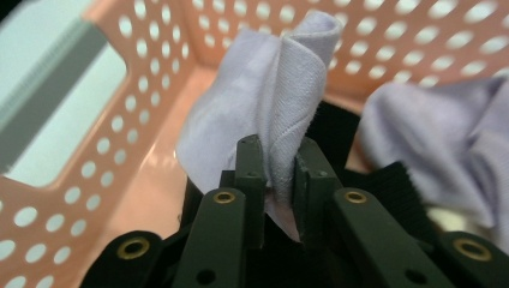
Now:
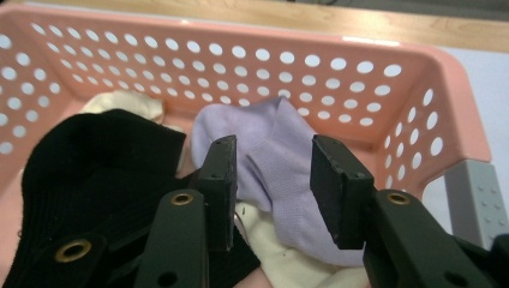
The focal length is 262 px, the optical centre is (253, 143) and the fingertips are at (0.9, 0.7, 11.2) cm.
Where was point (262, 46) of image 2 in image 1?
out of view
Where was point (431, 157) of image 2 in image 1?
out of view
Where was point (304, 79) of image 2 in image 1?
out of view
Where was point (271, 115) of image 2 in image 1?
[478, 101]
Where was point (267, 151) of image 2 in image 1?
[499, 151]
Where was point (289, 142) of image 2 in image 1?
out of view
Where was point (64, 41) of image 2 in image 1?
out of view
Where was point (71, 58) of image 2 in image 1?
[215, 14]
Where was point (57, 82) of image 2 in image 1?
[187, 44]
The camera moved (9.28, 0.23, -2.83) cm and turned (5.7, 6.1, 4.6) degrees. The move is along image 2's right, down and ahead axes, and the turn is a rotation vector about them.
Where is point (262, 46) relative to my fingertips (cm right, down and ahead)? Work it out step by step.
In image 1: out of view, so can't triangulate
Depth by eye ≈ 15.3 cm
Right of the camera = (x - centre x) · depth / focal length = (262 - 253) · 15.3 / 262 = 0.5 cm
Down from the camera = (y - centre y) · depth / focal length = (46 - 143) · 15.3 / 262 = -5.7 cm
From the fingertips = (right, down, depth) - fingertips = (0.5, -5.7, 15.3) - (0.9, 0.7, 11.2) = (-0.4, -6.4, 4.1) cm
Between the fingers? no
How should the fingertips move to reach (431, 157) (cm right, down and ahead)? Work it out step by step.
In image 1: out of view, so can't triangulate
Depth by eye ≈ 12.2 cm
Right of the camera = (x - centre x) · depth / focal length = (431 - 253) · 12.2 / 262 = 8.3 cm
Down from the camera = (y - centre y) · depth / focal length = (157 - 143) · 12.2 / 262 = 0.7 cm
From the fingertips = (right, down, depth) - fingertips = (8.3, 0.7, 12.2) - (0.9, 0.7, 11.2) = (7.4, 0.0, 1.0) cm
Between the fingers? no
